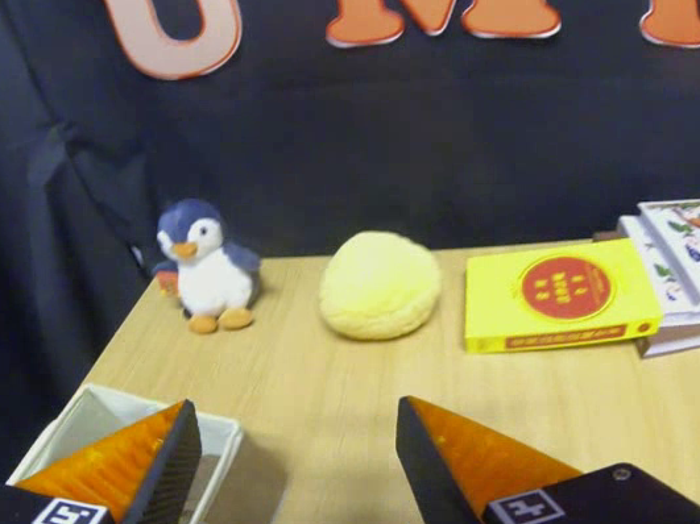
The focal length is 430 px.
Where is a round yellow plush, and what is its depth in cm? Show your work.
Location: (380, 283)
Edge pixels: (325, 268), (433, 311)
Size in the image = sqrt((433 - 325)^2 + (311 - 268)^2) = 116 px
True size: about 15.9 cm
Depth = focal length * true size / size in the image = 430 * 15.9 / 116 = 58.9 cm
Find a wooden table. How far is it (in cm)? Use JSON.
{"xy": [626, 414], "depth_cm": 34.9}
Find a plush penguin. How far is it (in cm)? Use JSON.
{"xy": [208, 266], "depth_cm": 64.4}
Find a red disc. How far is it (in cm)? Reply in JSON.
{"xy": [558, 296], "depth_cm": 48.3}
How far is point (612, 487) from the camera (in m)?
0.06
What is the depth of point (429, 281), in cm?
54.5
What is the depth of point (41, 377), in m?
0.91
